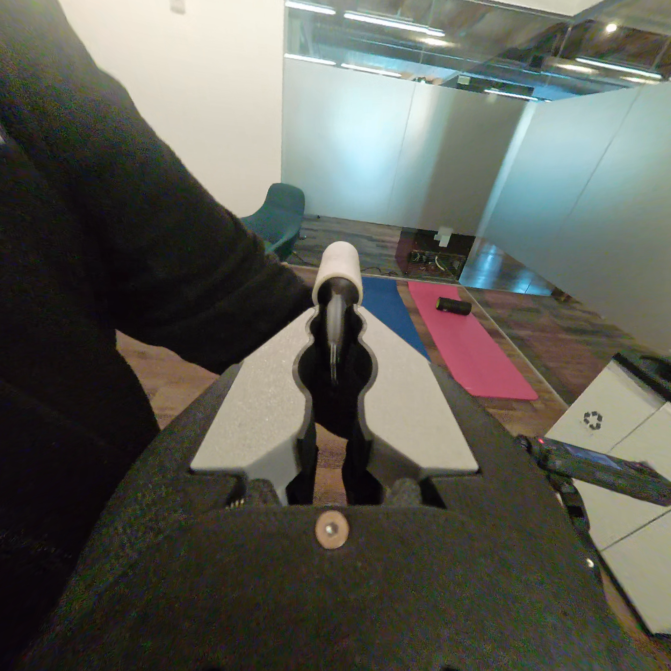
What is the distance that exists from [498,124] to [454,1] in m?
1.028

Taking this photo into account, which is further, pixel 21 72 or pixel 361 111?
pixel 361 111

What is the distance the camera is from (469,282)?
12.255ft

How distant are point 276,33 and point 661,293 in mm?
3301

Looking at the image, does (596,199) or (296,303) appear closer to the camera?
(296,303)

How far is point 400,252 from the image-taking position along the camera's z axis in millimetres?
3971

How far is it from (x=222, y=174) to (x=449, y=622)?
3.515m

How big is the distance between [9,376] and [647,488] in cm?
48.7

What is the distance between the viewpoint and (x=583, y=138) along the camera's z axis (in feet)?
6.931

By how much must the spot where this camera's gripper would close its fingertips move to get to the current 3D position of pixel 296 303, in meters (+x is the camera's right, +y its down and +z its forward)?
(-0.037, -0.015, 0.112)

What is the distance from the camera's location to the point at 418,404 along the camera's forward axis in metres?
0.079

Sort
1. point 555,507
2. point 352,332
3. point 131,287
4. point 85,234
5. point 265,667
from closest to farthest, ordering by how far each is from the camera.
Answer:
1. point 265,667
2. point 555,507
3. point 352,332
4. point 85,234
5. point 131,287

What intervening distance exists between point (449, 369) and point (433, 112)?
244.8cm

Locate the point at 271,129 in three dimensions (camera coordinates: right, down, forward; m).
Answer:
(-0.609, -1.972, 2.690)

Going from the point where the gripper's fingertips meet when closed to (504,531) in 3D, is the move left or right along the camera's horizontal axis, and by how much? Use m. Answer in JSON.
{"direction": "right", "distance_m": 0.031}

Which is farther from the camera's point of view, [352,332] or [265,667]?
[352,332]

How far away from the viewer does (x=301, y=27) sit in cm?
234.7

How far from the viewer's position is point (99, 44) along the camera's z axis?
2354 millimetres

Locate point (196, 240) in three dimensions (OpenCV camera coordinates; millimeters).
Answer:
(-106, -73, 216)

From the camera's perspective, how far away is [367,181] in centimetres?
300.2

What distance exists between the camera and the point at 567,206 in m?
2.194

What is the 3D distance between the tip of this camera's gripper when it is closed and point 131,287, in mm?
161

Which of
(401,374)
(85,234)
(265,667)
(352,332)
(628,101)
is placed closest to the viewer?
(265,667)

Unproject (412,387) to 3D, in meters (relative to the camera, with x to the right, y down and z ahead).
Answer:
(0.023, 0.016, 0.085)

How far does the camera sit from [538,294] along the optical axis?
12.386ft

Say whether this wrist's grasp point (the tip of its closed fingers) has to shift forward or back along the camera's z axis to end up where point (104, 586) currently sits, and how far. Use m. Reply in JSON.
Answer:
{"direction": "back", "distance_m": 0.107}

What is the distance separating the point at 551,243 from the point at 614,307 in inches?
31.17
